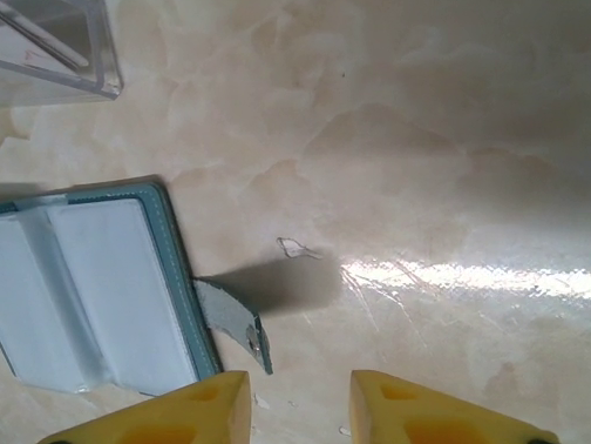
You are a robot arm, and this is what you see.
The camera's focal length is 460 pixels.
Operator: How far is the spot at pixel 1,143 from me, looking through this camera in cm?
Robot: 21.7 centimetres, roughly.
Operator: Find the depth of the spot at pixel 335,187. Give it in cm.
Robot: Estimated at 14.0 centimetres.
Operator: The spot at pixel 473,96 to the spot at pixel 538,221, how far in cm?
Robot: Approximately 3.6 centimetres.
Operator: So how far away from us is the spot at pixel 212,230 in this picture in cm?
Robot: Roughly 17.1 centimetres.
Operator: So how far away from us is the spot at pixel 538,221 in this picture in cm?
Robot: Approximately 11.6 centimetres.
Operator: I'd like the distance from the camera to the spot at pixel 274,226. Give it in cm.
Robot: 15.7 centimetres from the camera.
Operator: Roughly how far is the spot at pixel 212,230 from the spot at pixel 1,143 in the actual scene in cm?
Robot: It comes to 12.5 centimetres.
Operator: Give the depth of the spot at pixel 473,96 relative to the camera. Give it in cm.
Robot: It's about 11.2 centimetres away.
